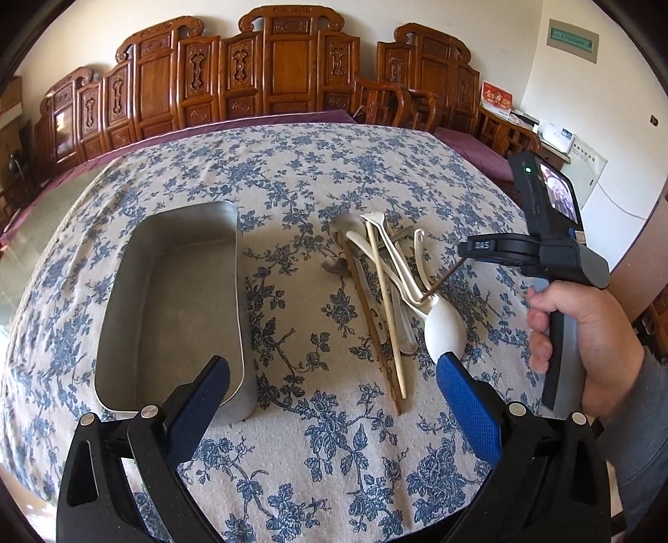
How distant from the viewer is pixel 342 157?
1.486 feet

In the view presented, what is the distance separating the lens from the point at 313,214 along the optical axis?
323mm

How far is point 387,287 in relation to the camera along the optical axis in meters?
0.26

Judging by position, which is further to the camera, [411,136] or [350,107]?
[350,107]

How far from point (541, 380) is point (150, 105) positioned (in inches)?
64.44

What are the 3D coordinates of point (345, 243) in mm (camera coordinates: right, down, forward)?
(13, -46, 287)

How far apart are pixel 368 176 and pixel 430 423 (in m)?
0.38

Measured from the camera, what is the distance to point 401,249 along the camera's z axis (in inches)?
11.60

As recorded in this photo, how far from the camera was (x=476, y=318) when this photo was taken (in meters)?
0.24

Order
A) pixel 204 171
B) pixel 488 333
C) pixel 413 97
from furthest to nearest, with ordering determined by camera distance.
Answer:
pixel 413 97 → pixel 204 171 → pixel 488 333

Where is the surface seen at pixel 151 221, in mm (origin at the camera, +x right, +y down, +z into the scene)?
(-197, -68, 222)

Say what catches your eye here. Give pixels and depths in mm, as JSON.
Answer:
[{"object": "flowered bench", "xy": [292, 176], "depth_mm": 387}]

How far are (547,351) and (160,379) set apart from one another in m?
0.32

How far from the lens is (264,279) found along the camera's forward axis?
24.9cm

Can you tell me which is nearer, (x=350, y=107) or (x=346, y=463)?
(x=346, y=463)

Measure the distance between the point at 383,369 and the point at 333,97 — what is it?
1307 mm

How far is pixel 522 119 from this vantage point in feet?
3.66

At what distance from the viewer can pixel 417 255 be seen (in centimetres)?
28.0
